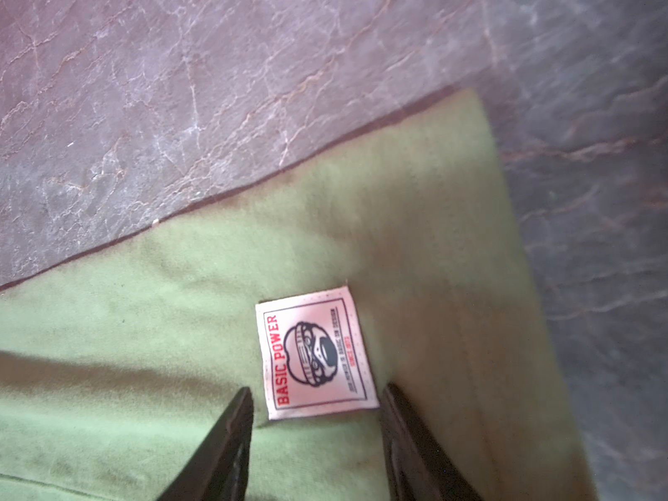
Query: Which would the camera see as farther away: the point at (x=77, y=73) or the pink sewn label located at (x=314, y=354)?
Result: the point at (x=77, y=73)
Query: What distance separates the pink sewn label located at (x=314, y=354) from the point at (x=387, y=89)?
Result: approx. 97 millimeters
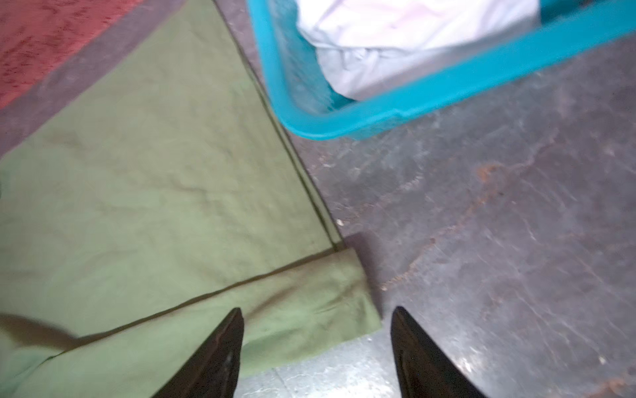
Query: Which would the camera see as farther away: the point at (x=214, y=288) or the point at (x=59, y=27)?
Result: the point at (x=59, y=27)
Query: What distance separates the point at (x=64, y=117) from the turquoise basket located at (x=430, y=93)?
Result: approx. 530 millimeters
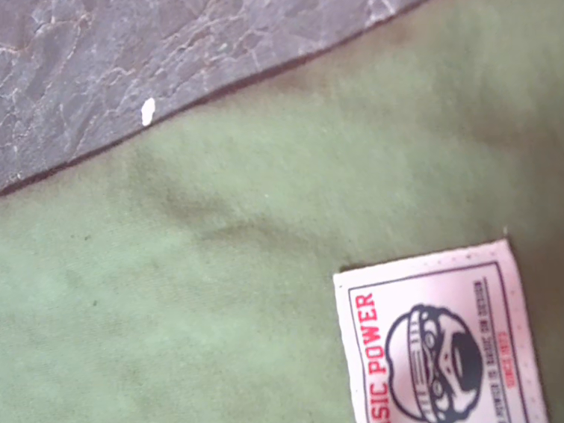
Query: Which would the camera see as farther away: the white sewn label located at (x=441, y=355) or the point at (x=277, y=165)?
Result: the point at (x=277, y=165)
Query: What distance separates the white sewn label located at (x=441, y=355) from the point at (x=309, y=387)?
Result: approx. 35 millimeters
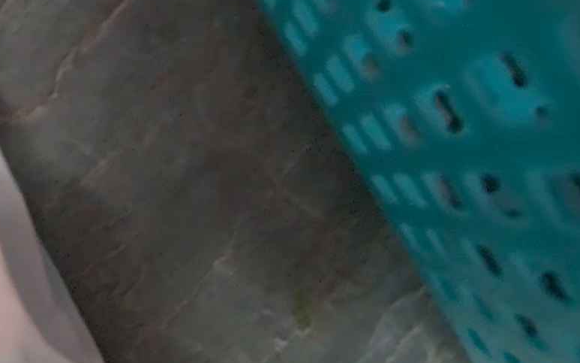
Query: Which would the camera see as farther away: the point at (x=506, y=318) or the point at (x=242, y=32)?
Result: the point at (x=242, y=32)
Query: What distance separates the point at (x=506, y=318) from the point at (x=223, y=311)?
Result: approx. 54 millimeters
